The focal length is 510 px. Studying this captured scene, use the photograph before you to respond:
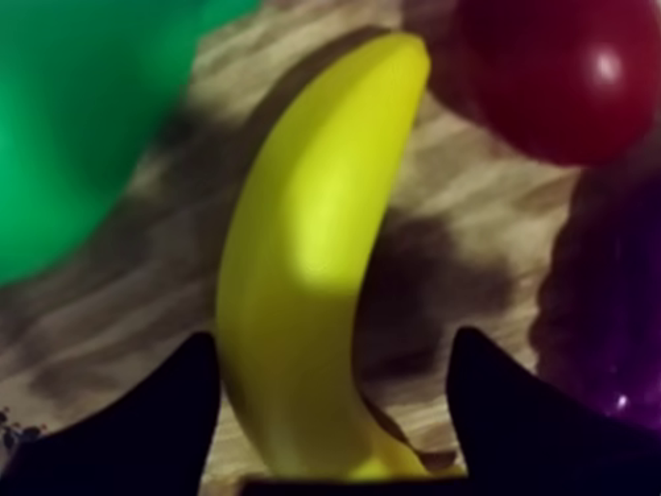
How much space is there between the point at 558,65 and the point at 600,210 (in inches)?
3.04

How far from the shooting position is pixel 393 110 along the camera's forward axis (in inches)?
3.88

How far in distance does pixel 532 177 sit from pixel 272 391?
0.304 ft

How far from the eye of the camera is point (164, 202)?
0.426ft

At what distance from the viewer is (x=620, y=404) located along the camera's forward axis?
129mm

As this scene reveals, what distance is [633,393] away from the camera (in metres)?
0.12

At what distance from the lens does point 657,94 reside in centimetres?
8.4

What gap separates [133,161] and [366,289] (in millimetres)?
79

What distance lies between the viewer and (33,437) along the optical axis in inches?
5.94

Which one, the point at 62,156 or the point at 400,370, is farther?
the point at 400,370

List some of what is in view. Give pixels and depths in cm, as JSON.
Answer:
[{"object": "banana", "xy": [313, 251], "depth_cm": 9.8}, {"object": "green pear", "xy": [3, 133], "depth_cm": 6.3}, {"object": "small red fruit", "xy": [562, 74], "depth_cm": 8.3}]

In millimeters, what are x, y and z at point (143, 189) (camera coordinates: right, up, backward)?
(-49, 16, -128)

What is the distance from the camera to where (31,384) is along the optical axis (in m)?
0.14

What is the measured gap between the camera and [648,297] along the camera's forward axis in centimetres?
11.6

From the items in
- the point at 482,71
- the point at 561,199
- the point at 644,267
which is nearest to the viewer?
the point at 482,71

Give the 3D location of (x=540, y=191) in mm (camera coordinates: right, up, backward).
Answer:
(61, 16, -140)

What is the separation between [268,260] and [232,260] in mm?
12

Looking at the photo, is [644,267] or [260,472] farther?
[260,472]
